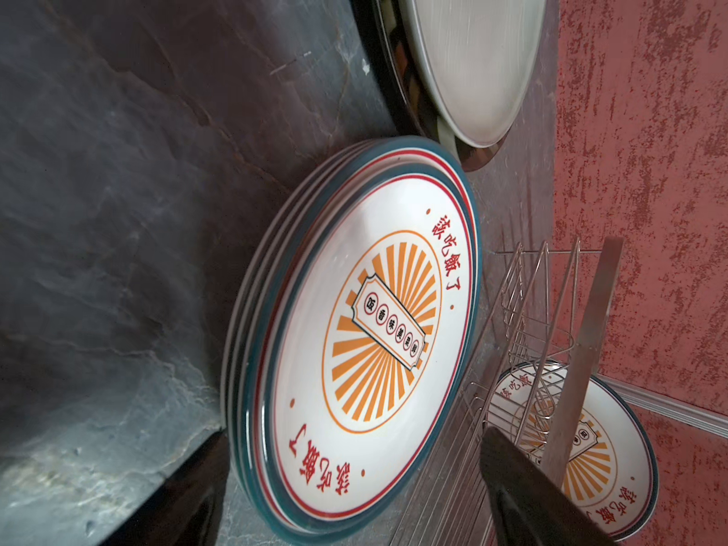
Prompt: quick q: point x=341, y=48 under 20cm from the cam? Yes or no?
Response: yes

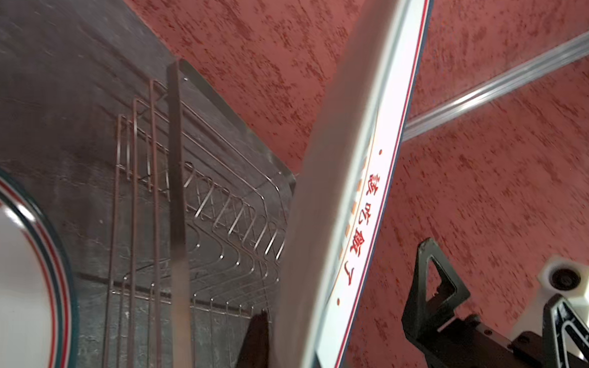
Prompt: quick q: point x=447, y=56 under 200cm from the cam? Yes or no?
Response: yes

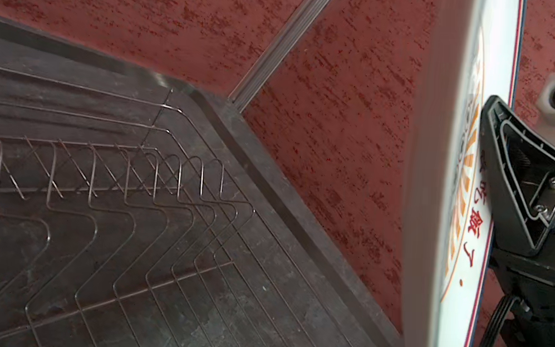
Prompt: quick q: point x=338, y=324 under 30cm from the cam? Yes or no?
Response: no

